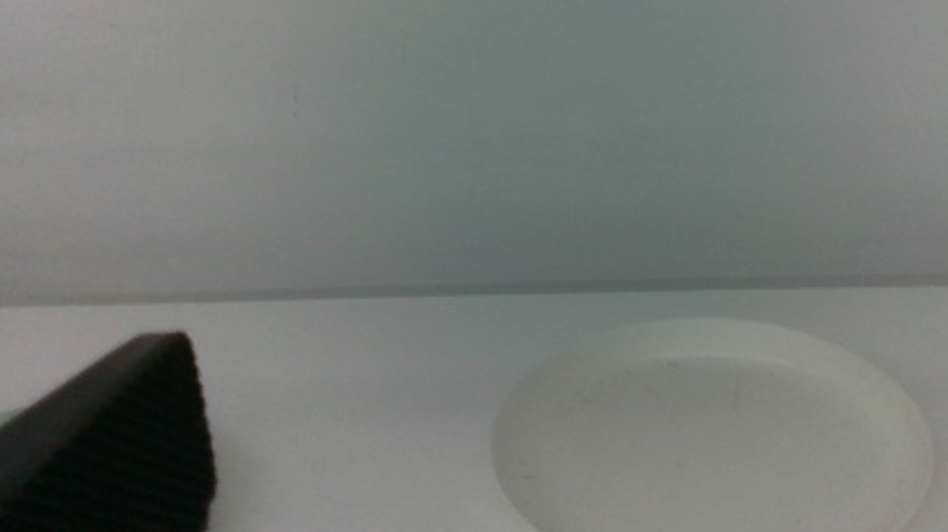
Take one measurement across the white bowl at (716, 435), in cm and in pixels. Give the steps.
Actual span ≈ 19.7 cm
Opposite edges: (494, 432), (928, 432)
Span in the image = 928 - 494 = 434 px
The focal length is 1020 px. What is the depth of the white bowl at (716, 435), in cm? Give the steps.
Distance = focal length × actual span / span in the image = 1020 × 19.7 / 434 = 46.3 cm
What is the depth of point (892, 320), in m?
0.580
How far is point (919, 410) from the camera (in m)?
0.471
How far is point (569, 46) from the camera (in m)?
0.623
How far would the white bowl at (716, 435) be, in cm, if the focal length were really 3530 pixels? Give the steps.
Distance = focal length × actual span / span in the image = 3530 × 19.7 / 434 = 160.2 cm
